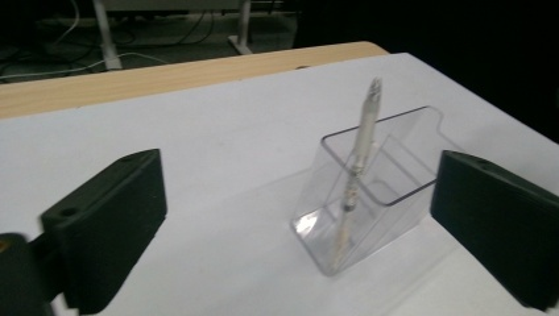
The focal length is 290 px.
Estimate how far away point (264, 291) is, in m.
0.214
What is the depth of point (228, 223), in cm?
24.9
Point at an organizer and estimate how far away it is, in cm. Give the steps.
Position in the image: (394, 184)
Edges: (294, 229), (444, 134)
Apparent size = sqrt((444 - 294)^2 + (229 - 134)^2) = 178 px
Physical size ≈ 15.3 cm
Depth = focal length * physical size / apparent size = 290 * 15.3 / 178 = 24.9 cm
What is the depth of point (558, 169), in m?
0.406
